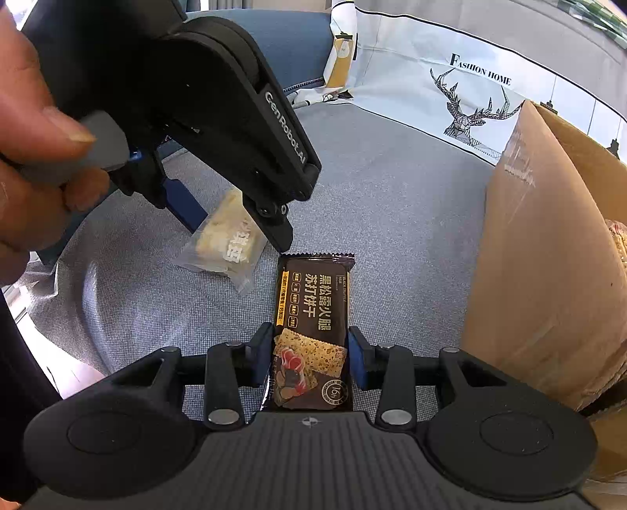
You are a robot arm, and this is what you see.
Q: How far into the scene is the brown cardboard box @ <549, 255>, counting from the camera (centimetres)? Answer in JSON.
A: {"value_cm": 9.7}
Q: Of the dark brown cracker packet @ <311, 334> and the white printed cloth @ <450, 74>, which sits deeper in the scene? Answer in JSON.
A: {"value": "white printed cloth"}
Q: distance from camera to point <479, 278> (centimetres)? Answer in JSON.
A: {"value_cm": 20.1}
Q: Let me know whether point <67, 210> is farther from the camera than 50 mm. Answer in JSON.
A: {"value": true}
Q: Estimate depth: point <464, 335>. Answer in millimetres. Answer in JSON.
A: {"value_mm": 179}
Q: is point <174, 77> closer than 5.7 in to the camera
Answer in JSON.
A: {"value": true}
